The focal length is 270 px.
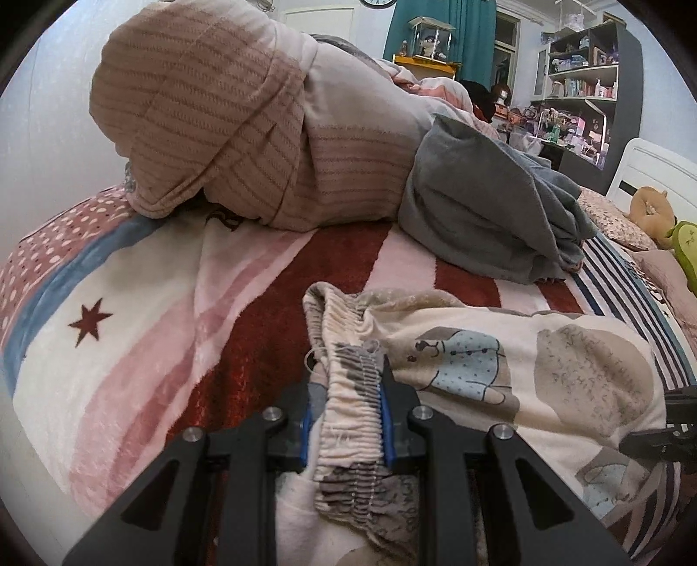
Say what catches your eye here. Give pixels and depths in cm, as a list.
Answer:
- cream pants (523, 362): 11.1 cm
- elastic waistband (353, 405): 8.8 cm
- striped blanket (144, 331): 15.3 cm
- rolled beige quilt (244, 131): 17.9 cm

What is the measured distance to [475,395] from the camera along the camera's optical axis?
102 mm

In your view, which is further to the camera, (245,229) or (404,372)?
(245,229)

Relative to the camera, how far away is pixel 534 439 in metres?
0.083

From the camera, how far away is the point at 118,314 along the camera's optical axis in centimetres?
15.8

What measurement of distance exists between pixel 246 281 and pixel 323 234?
108 millimetres

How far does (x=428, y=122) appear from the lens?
24.6 cm

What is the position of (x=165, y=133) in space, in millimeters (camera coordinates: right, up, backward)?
(-141, 125, -145)

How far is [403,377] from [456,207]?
0.678 ft

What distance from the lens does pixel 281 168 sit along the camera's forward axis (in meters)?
0.224

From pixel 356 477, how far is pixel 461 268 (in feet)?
0.821

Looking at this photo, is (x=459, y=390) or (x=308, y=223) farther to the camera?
(x=308, y=223)

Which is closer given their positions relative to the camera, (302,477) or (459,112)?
(302,477)

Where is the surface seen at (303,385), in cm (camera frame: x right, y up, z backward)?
(-1.6, -3.5, -9.5)

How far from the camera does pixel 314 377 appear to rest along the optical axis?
100 millimetres

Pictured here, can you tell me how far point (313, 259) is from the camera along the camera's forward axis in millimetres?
247

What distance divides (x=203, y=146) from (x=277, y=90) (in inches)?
3.08

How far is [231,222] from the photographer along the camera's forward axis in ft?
0.932
